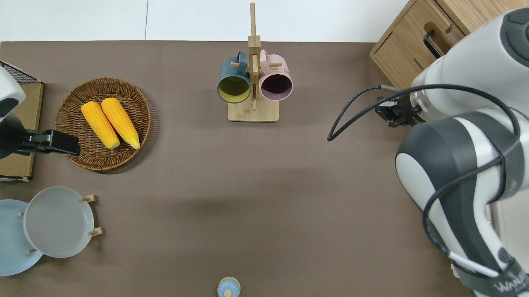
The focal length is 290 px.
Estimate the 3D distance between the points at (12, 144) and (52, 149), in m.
0.07
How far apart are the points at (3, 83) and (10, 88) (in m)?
0.01
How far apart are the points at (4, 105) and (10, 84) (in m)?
0.03
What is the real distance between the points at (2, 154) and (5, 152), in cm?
0.4
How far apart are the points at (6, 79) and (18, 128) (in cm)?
8.5
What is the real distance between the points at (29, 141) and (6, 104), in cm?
9.2
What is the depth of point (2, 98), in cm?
34.5
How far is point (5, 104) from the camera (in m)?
0.35
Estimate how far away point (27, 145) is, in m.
0.43
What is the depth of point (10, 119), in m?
0.40
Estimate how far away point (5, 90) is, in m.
0.35
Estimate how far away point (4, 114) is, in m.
0.36
